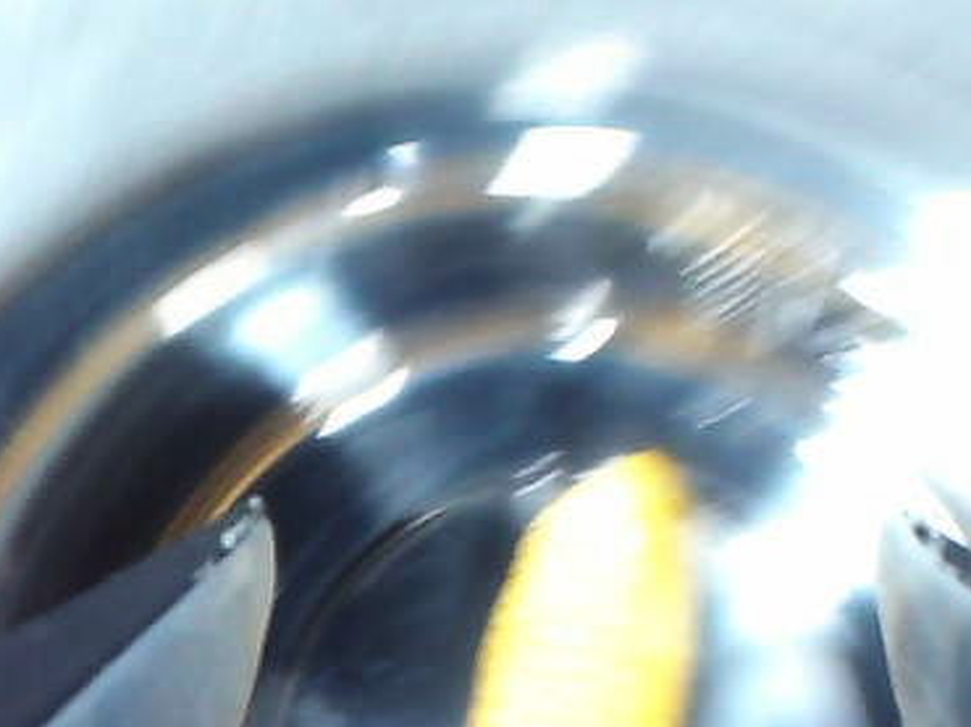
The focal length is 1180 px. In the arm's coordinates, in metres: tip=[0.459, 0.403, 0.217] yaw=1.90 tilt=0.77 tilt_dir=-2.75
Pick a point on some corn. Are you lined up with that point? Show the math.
Corn: pixel (586, 688)
Where the gripper would land, going straight down: (632, 700)
Error right in the image ≈ -0.010 m
Error up in the image ≈ 0.002 m
Image right, in the arm's axes = (cos(yaw), sin(yaw)) = (cos(1.90), sin(1.90)) = (-0.323, 0.946)
Image up, in the arm's axes = (-sin(yaw), cos(yaw)) = (-0.946, -0.323)
Move = error right × image right + error up × image up = -0.010 × (-0.323, 0.946) + 0.002 × (-0.946, -0.323) = (0.001, -0.010) m
Goal = tip + move = (0.459, 0.403) + (0.001, -0.010) = (0.460, 0.393) m
Length of the move = √(0.001² + (-0.010)²) = 0.010 m
Lined up (within 0.02 m)? 0.010 < 0.02, so yes
